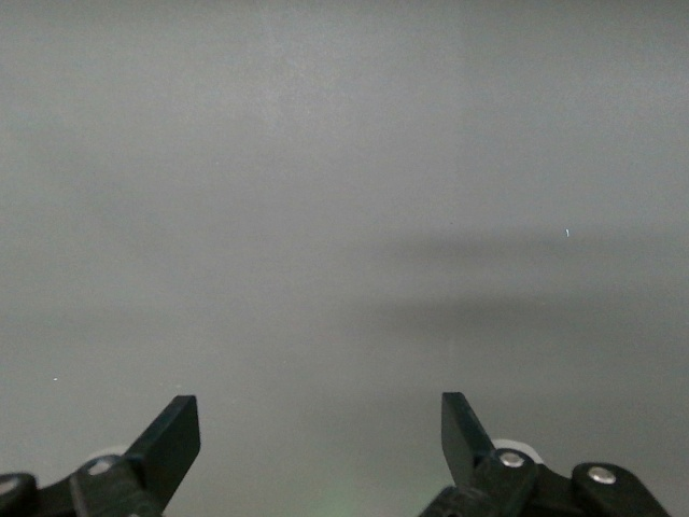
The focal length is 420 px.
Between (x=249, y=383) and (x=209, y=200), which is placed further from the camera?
(x=249, y=383)

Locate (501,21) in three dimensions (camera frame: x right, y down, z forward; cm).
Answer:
(16.0, -25.3, 43.2)

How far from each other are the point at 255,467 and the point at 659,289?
1.923ft

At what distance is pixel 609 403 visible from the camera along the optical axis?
53.5cm

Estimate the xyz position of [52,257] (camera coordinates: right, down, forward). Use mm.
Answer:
(-394, -7, 551)

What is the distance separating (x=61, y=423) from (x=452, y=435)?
27.43 inches

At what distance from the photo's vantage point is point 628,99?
44.1 cm

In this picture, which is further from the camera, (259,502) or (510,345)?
(259,502)

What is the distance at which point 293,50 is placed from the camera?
458 mm

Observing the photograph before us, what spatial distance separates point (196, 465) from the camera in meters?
0.620

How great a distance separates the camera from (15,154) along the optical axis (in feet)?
1.698

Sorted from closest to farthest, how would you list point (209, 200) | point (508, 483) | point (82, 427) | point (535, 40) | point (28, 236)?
point (508, 483)
point (535, 40)
point (209, 200)
point (28, 236)
point (82, 427)

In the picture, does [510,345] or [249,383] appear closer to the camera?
[510,345]

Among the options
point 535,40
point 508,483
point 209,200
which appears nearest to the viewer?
point 508,483

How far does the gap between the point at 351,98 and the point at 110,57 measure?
284 mm

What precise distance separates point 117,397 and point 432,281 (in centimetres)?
47.8

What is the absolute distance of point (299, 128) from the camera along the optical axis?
479mm

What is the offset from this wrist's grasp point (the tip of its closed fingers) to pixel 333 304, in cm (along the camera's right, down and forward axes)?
(-0.8, -1.0, 36.8)

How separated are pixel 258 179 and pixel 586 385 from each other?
486 mm

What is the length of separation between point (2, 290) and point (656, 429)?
895 millimetres

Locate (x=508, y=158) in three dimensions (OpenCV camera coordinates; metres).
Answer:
(0.181, -0.117, 0.467)

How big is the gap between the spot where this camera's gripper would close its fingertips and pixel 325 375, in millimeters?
406

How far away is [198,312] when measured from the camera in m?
0.553

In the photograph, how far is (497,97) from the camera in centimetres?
45.2

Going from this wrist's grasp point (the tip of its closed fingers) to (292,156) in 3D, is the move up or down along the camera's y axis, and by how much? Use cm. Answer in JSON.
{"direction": "up", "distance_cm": 18.7}

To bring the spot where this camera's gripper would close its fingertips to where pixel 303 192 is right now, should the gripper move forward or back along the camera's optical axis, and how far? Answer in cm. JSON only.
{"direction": "forward", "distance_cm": 33.4}

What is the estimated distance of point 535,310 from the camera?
511 mm
